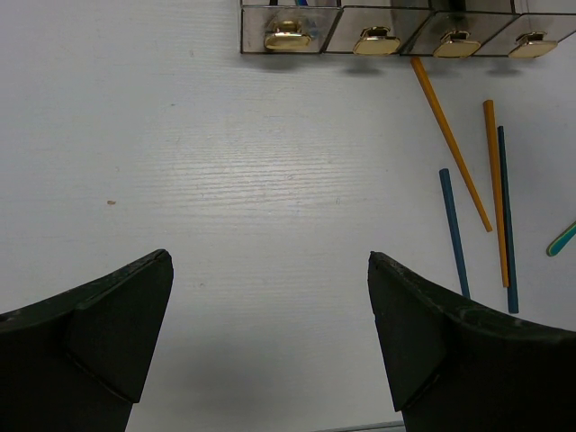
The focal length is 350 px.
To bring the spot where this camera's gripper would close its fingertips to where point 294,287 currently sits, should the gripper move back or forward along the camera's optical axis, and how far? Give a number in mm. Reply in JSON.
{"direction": "forward", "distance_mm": 167}

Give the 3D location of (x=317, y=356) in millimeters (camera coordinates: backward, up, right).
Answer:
(-313, -122, 32)

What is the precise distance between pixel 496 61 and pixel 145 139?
36.3cm

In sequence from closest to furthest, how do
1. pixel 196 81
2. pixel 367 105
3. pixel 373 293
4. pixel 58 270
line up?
1. pixel 373 293
2. pixel 58 270
3. pixel 196 81
4. pixel 367 105

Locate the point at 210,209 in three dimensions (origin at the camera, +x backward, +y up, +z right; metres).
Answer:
(-0.312, 0.009, -0.063)

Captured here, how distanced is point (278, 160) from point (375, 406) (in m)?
0.239

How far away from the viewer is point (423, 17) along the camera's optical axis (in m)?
0.295

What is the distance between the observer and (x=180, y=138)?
1.031 feet

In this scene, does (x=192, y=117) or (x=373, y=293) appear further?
(x=192, y=117)

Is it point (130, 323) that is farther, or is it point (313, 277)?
point (313, 277)

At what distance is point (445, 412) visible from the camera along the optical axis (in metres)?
0.080

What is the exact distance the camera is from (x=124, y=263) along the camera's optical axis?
29.8 cm

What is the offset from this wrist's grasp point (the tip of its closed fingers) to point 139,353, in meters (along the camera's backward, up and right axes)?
(0.032, -0.028, -0.042)

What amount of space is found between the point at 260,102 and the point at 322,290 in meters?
0.182

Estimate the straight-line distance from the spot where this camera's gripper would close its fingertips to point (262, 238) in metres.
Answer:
0.167

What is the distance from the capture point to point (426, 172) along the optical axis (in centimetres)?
34.4

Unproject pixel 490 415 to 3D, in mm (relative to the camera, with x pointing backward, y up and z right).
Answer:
(-66, -37, 39)

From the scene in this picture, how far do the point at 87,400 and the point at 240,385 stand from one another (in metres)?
0.237

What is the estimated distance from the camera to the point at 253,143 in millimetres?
323

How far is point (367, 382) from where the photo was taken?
31.7 centimetres

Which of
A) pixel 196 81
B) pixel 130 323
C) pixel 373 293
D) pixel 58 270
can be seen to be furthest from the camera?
pixel 196 81

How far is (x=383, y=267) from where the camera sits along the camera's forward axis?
12.5 cm

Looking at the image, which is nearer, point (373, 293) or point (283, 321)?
point (373, 293)

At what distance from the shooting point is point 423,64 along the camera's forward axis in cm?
35.4

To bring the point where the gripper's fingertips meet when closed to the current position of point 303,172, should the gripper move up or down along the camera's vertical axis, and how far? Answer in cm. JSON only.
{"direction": "up", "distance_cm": 6.0}

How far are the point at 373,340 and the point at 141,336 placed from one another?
25.2 cm

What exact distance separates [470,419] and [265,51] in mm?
327
